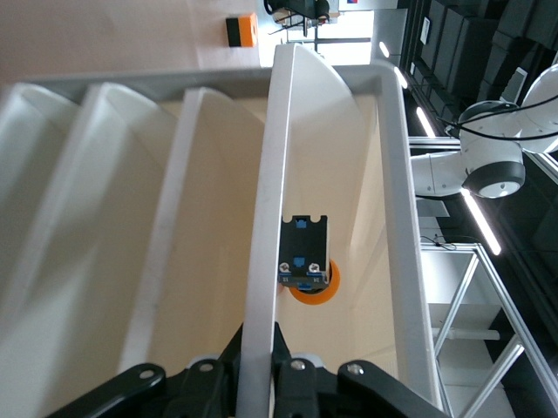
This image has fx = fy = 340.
Operator: Range to the spot at (x=112, y=51), in inches? Round it.
Robot: Around 15 in.
Operator: What's the distance from my viewpoint to the spot at (x=355, y=112), in inches? Round it.
Robot: The camera is 9 in from the spot at (x=355, y=112).
Operator: Which sits in front relative to the camera, the spot at (x=459, y=249) or the small orange-capped button located at (x=307, y=266)?
Robot: I'd say the small orange-capped button located at (x=307, y=266).
